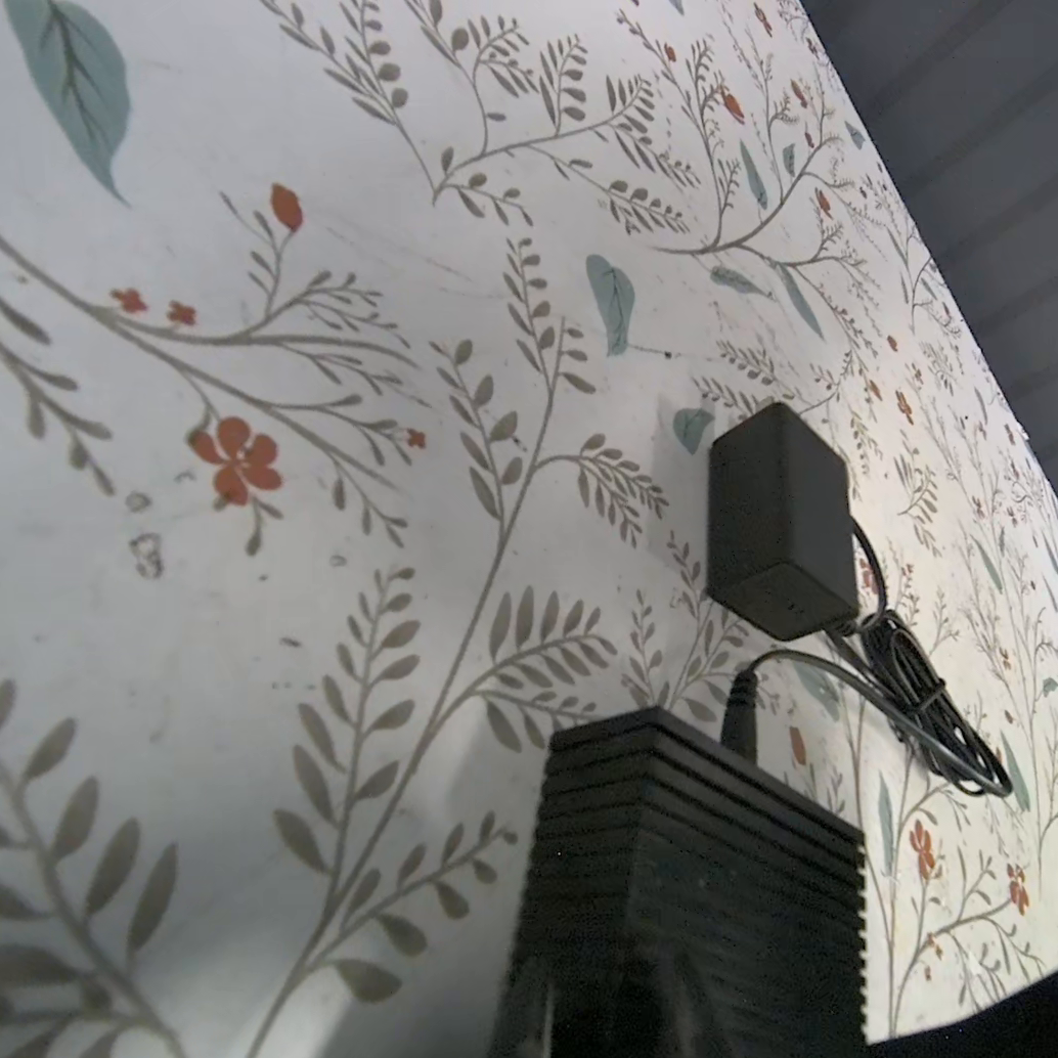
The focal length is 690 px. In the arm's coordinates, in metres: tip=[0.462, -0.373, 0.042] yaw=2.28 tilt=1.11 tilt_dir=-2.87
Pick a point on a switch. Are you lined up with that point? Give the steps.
Switch: pixel (698, 842)
Where the gripper would land if lowered vertically: (603, 1003)
Gap right in the image ~ 0.015 m
Gap up in the image ~ 0.021 m
Image right, in the arm's axes = (cos(yaw), sin(yaw)) = (cos(2.28), sin(2.28)) = (-0.651, 0.759)
Image up, in the arm's axes = (-sin(yaw), cos(yaw)) = (-0.759, -0.651)
Move = gap right * image right + gap up * image up = 0.015 * (-0.651, 0.759) + 0.021 * (-0.759, -0.651) = (-0.026, -0.002) m
Target = tip + move = (0.462, -0.373) + (-0.026, -0.002) = (0.436, -0.375) m
Distance to move = sqrt((-0.026)**2 + (-0.002)**2) = 0.026 m
Lined up (within 0.02 m)? 0.026 >= 0.02, so no
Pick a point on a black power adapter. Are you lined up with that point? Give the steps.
Black power adapter: pixel (779, 522)
Where the gripper would land if lowered vertically: (603, 1003)
Gap right in the image ~ 0.055 m
Gap up in the image ~ 0.096 m
Image right, in the arm's axes = (cos(yaw), sin(yaw)) = (cos(2.28), sin(2.28)) = (-0.651, 0.759)
Image up, in the arm's axes = (-sin(yaw), cos(yaw)) = (-0.759, -0.651)
Move = gap right * image right + gap up * image up = 0.055 * (-0.651, 0.759) + 0.096 * (-0.759, -0.651) = (-0.109, -0.021) m
Target = tip + move = (0.462, -0.373) + (-0.109, -0.021) = (0.353, -0.394) m
Distance to move = sqrt((-0.109)**2 + (-0.021)**2) = 0.111 m
Lined up (within 0.02 m)? 0.111 >= 0.02, so no
